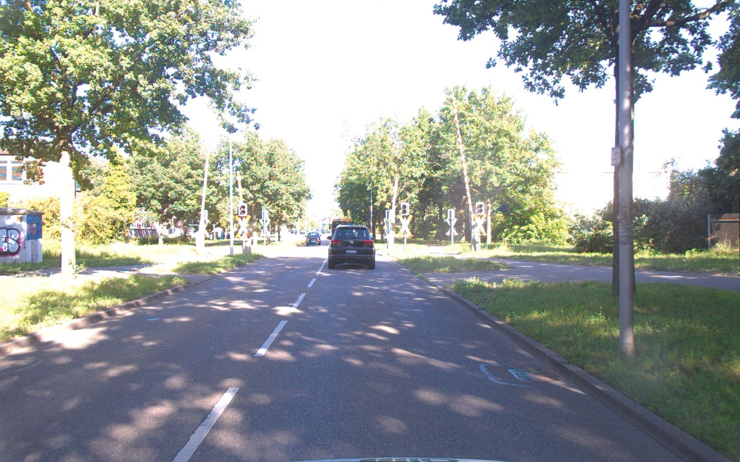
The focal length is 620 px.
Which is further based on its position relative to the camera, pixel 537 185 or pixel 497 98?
pixel 537 185

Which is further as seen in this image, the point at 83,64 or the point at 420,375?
the point at 83,64

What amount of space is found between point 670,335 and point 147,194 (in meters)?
51.7

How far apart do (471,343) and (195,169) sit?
5218 cm

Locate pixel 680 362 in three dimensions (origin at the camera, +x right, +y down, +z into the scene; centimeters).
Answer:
(326, 138, 665)

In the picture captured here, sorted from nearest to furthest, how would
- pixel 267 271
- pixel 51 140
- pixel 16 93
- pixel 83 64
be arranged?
pixel 83 64 → pixel 16 93 → pixel 51 140 → pixel 267 271

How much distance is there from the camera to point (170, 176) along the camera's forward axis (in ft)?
181

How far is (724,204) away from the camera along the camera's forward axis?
26961 millimetres

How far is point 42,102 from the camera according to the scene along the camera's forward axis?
48.4ft

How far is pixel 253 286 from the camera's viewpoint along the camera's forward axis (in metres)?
17.5

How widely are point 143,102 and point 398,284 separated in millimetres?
8632

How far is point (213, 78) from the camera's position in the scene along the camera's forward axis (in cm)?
1797

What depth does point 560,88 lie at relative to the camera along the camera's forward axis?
39.6 feet

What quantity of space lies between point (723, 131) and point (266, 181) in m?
35.7

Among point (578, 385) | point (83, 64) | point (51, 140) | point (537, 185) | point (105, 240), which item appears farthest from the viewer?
point (537, 185)

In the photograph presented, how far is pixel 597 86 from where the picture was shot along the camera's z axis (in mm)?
11921

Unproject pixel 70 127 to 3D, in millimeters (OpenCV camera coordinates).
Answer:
(-7782, -2425, 15836)

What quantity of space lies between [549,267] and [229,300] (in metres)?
13.1

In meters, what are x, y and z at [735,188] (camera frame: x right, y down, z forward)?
(15.20, -1.59, 26.33)

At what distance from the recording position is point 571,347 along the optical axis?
747 centimetres

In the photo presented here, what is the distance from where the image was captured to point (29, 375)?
23.1 feet

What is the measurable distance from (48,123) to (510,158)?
37234 millimetres

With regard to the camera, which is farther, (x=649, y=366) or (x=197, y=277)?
(x=197, y=277)
